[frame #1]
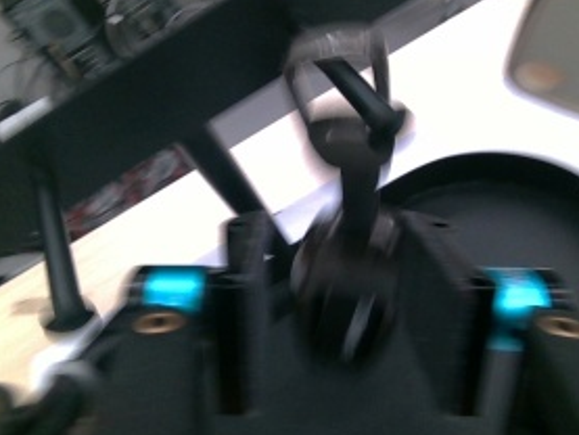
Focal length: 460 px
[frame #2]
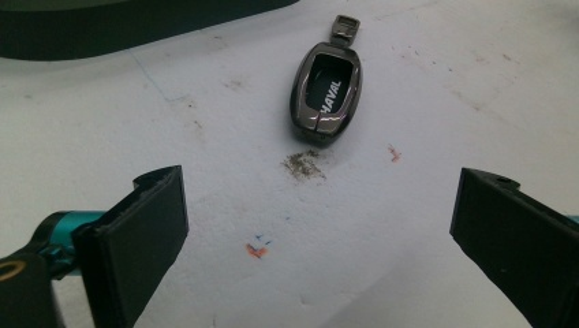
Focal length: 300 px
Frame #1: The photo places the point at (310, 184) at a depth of 32.0cm.
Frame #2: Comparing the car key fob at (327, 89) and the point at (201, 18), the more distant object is the point at (201, 18).
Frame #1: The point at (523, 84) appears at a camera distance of 15.1cm.
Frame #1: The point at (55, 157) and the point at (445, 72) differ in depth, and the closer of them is the point at (55, 157).
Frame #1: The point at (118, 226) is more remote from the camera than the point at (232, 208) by 19.1cm.
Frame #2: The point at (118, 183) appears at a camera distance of 13.9cm.
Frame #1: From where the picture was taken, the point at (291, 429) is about 23.3cm away.
